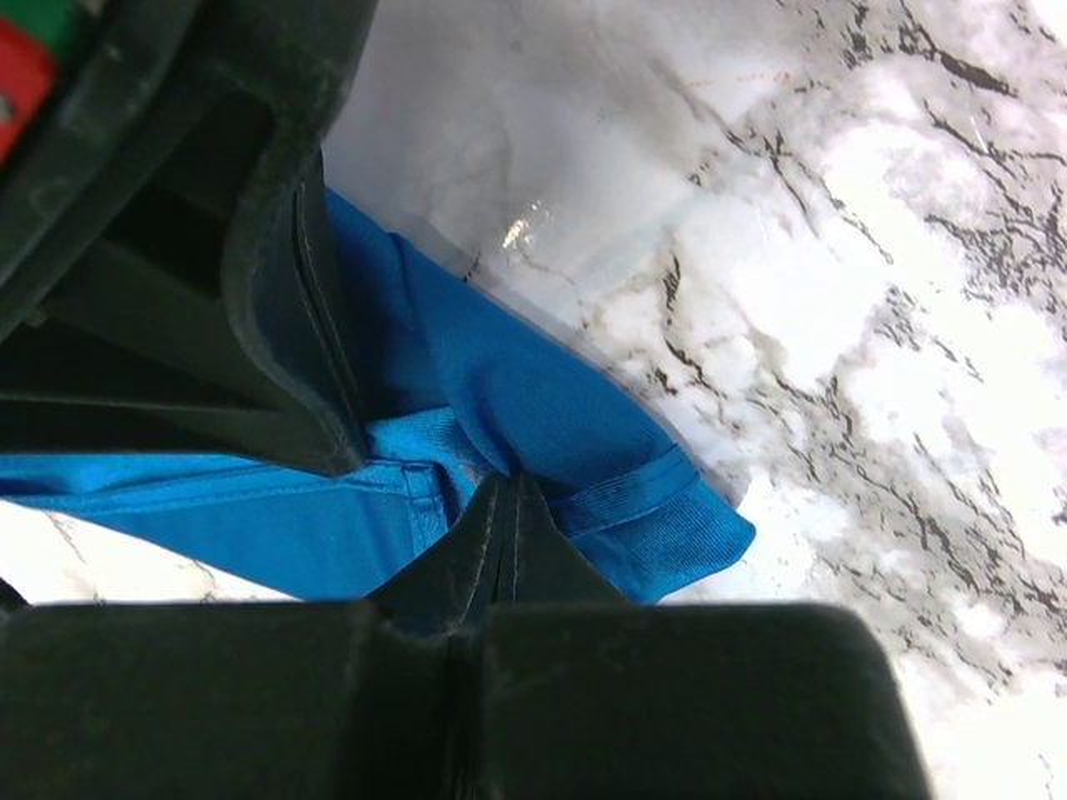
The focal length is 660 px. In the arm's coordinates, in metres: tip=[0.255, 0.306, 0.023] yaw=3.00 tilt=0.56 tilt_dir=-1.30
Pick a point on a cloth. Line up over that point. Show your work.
Cloth: pixel (472, 399)
Spot straight below the gripper: (521, 472)
Error right in the image ~ -0.008 m
Error up in the image ~ 0.022 m
Image right, in the arm's axes = (cos(yaw), sin(yaw)) = (cos(3.00), sin(3.00)) = (-0.990, 0.141)
Image up, in the arm's axes = (-sin(yaw), cos(yaw)) = (-0.141, -0.990)
Move = error right * image right + error up * image up = -0.008 * (-0.990, 0.141) + 0.022 * (-0.141, -0.990) = (0.005, -0.023) m
New position = tip + move = (0.255, 0.306) + (0.005, -0.023) = (0.260, 0.283) m
Distance to move = sqrt(0.005**2 + (-0.023)**2) = 0.024 m
Lined up to begin with (within 0.02 m)? 0.024 >= 0.02, so no
